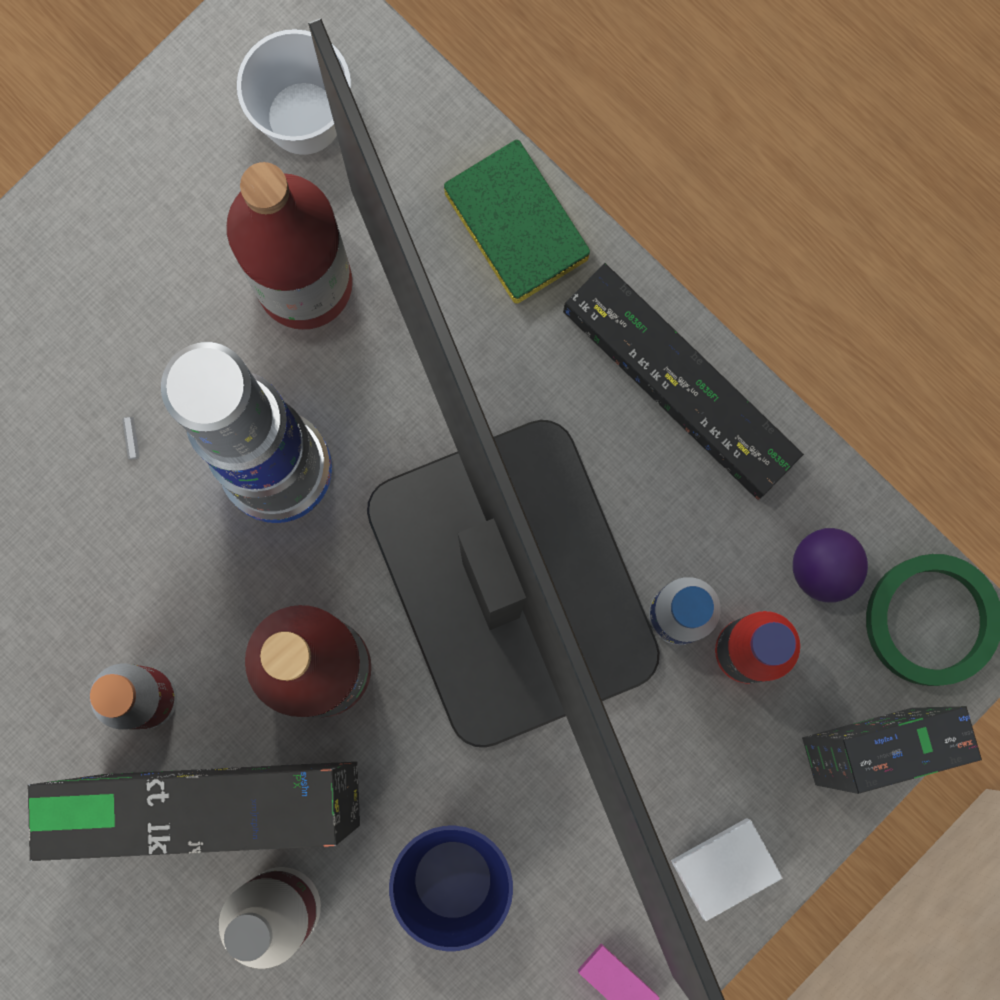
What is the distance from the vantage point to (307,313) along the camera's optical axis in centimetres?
158.9

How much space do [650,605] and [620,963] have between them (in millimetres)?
270

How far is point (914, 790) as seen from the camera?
2534mm

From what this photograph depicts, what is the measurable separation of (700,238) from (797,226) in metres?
0.12

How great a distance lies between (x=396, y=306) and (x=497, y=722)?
13.11 inches

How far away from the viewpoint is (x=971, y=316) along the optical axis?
2.59 meters

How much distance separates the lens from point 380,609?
1628 mm

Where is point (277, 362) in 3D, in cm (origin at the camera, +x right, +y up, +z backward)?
(-17.3, 10.7, -164.8)

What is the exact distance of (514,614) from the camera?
1.52 metres

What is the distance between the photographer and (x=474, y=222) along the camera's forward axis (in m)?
1.63

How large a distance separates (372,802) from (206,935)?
0.16 metres

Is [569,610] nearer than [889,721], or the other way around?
[889,721]

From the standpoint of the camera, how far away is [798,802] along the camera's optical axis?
1.61 m

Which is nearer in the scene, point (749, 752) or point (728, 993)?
point (749, 752)

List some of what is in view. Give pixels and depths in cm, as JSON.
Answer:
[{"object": "bottle", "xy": [307, 663], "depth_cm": 132.6}]

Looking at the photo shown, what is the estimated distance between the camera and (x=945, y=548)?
64.40 inches

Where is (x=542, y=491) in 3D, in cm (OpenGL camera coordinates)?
(3.3, 0.7, -162.9)
